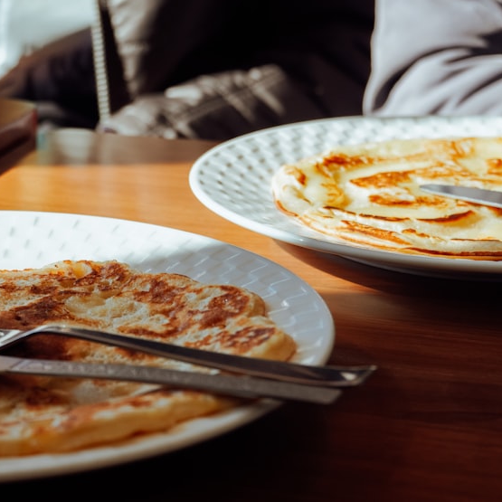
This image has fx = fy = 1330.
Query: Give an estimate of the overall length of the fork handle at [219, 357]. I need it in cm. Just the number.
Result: 12.2
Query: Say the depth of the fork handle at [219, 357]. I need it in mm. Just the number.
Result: 484
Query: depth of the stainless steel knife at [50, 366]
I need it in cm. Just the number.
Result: 48.2
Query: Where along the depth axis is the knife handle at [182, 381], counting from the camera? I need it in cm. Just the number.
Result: 46.8
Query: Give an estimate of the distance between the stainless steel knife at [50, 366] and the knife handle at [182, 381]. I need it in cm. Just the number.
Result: 5.0
